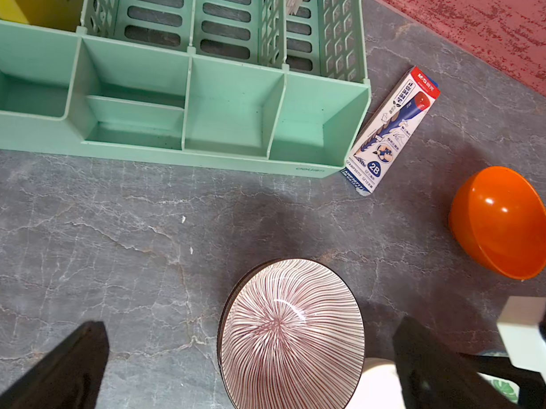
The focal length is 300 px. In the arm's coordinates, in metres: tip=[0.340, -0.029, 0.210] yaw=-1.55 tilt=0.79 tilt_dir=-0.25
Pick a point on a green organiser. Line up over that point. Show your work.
Green organiser: at (191, 76)
Spot straight below the gripper: (194, 283)
Gap right in the image ≈ -0.016 m
Gap up in the image ≈ 0.162 m
Image right, in the arm's axes = (cos(yaw), sin(yaw)) = (cos(-1.55), sin(-1.55)) = (0.021, -1.000)
Image up, in the arm's axes = (-sin(yaw), cos(yaw)) = (1.000, 0.021)
Move = gap right × image right + gap up × image up = -0.016 × (0.021, -1.000) + 0.162 × (1.000, 0.021) = (0.162, 0.019) m
New position = tip + move = (0.340, -0.029) + (0.162, 0.019) = (0.502, -0.010) m
Length of the move = √(0.162² + 0.019²) = 0.163 m
Lined up already (within 0.02 m)? 0.163 ≥ 0.02, so no
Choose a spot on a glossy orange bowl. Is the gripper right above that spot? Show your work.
Glossy orange bowl: at (498, 213)
Spot straight below the gripper: (194, 283)
Gap right in the image ≈ 0.357 m
Gap up in the image ≈ 0.067 m
Image right, in the arm's axes = (cos(yaw), sin(yaw)) = (cos(-1.55), sin(-1.55)) = (0.021, -1.000)
Image up, in the arm's axes = (-sin(yaw), cos(yaw)) = (1.000, 0.021)
Move = gap right × image right + gap up × image up = 0.357 × (0.021, -1.000) + 0.067 × (1.000, 0.021) = (0.074, -0.356) m
New position = tip + move = (0.340, -0.029) + (0.074, -0.356) = (0.414, -0.385) m
Length of the move = √(0.074² + (-0.356)²) = 0.364 m
Lined up (within 0.02 m)? 0.364 ≥ 0.02, so no
